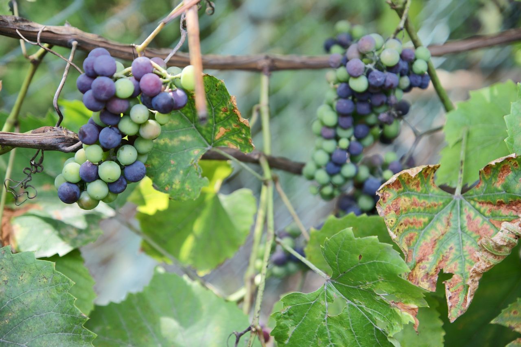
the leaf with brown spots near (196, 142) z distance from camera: 45.5 cm
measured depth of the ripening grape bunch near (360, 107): 49.1 cm
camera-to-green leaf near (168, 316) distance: 49.7 cm
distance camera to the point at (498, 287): 50.2 cm
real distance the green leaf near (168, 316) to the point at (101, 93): 20.6 cm
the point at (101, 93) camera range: 36.5 cm
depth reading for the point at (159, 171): 44.2 cm
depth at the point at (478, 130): 51.0 cm
